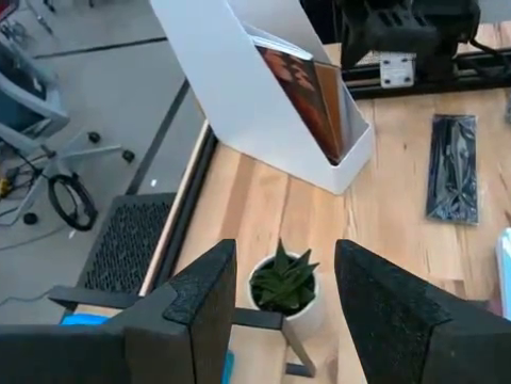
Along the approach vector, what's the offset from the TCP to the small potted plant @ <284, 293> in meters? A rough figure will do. about 0.19 m
